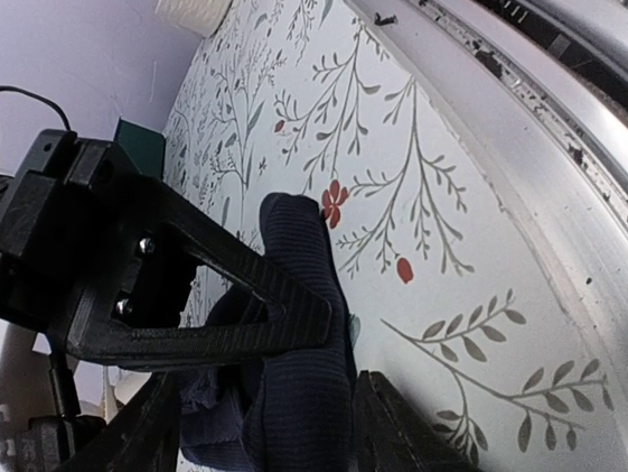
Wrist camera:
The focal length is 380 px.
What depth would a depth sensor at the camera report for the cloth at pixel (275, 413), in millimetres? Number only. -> 102
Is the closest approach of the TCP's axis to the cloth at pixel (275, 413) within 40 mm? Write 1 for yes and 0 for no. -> 1
